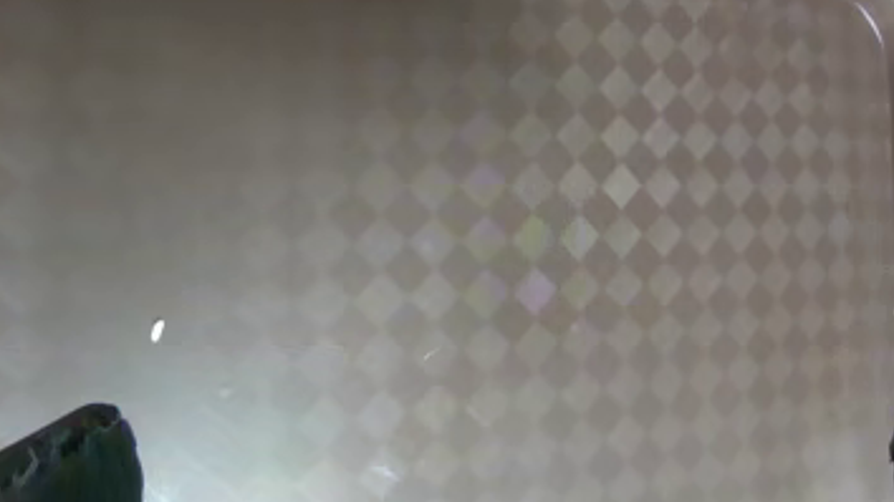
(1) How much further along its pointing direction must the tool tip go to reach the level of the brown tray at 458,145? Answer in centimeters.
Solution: Approximately 17.5 centimeters.
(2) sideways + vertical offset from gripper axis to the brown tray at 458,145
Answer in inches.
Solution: 0.7 inches to the left, 1.7 inches down.
